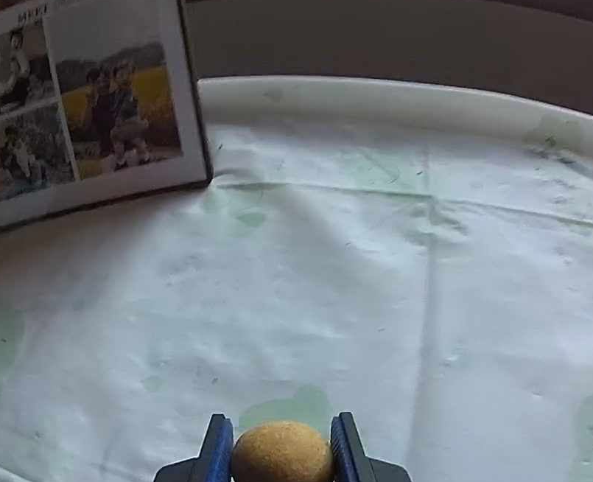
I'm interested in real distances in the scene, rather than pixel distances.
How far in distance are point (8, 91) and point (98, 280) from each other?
14.2 centimetres

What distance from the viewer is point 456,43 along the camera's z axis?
0.509 meters

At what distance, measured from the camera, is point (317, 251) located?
0.688ft

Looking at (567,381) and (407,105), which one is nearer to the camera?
(567,381)

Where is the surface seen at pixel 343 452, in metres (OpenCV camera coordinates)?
(0.011, 0.047, 0.094)

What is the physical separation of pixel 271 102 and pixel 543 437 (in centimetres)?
27.0

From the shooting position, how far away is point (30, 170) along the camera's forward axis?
249 millimetres

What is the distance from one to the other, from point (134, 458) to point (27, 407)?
0.192 ft

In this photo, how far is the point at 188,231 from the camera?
23.1 centimetres

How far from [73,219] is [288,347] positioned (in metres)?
0.170

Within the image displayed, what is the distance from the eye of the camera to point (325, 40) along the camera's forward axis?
553 mm

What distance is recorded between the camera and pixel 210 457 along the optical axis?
0.088m

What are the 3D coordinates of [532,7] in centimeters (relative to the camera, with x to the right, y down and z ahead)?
(29.4, -30.7, 46.3)

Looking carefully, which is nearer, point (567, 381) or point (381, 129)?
point (567, 381)

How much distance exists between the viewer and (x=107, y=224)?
0.247 metres

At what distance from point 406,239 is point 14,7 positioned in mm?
265

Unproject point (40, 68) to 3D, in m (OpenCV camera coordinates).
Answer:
(-0.150, -0.110, 0.228)

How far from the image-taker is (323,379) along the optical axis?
0.157m

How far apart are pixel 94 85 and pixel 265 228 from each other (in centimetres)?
13.4

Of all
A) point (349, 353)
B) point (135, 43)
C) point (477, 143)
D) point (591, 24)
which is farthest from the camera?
point (591, 24)

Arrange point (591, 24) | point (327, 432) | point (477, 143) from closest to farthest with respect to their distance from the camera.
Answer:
point (327, 432)
point (477, 143)
point (591, 24)

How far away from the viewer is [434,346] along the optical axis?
0.164m

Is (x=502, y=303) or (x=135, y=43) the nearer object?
(x=502, y=303)
